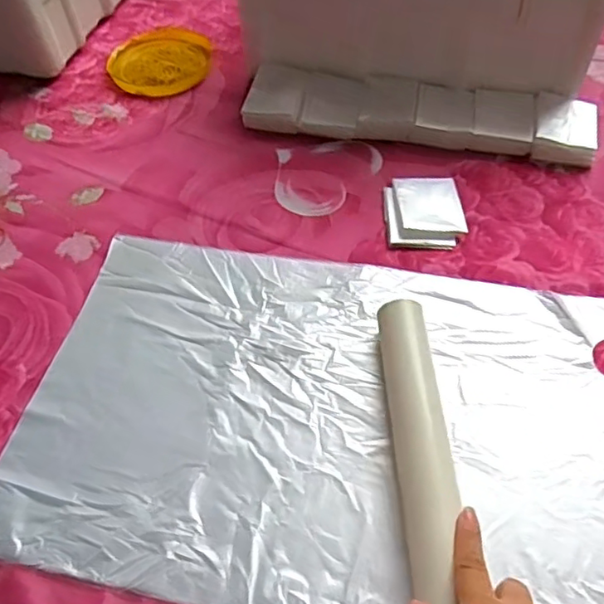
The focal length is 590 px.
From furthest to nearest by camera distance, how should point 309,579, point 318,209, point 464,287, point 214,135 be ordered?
point 214,135 > point 318,209 > point 464,287 > point 309,579

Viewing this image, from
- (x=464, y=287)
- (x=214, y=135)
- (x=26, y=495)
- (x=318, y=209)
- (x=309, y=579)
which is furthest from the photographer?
(x=214, y=135)

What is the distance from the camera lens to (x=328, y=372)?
495 millimetres

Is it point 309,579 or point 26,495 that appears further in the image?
point 26,495

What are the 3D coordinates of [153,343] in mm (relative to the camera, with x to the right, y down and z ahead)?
(-132, 37, 528)

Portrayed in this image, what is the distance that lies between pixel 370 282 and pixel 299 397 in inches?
5.21

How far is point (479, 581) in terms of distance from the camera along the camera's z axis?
339 millimetres

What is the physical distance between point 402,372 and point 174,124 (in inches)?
16.71

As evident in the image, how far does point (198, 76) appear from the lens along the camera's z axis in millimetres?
752

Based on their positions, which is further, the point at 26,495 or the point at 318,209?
the point at 318,209

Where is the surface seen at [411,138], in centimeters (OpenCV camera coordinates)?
(12.0, -17.8, 64.8)

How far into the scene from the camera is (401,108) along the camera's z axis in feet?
2.158

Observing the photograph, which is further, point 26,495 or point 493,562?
point 26,495

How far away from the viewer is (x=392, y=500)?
42.4 centimetres

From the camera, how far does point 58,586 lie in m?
0.411

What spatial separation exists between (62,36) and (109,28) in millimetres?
89

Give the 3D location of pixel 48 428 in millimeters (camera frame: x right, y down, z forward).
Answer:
(-203, 101, 476)

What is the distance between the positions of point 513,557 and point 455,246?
278 mm

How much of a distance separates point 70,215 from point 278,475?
35.7 cm

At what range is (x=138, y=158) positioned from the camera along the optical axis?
67.2cm

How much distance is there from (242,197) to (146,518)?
1.097ft

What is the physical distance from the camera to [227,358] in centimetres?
51.1

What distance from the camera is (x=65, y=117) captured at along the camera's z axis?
0.717 metres
